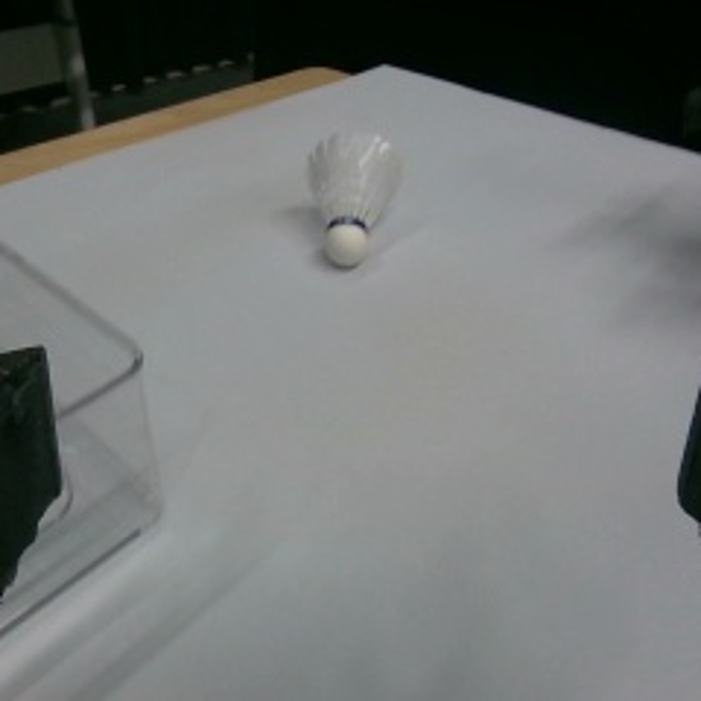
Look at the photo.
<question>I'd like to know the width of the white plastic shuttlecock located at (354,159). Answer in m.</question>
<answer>0.046 m</answer>
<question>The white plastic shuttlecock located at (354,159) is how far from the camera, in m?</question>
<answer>0.387 m</answer>
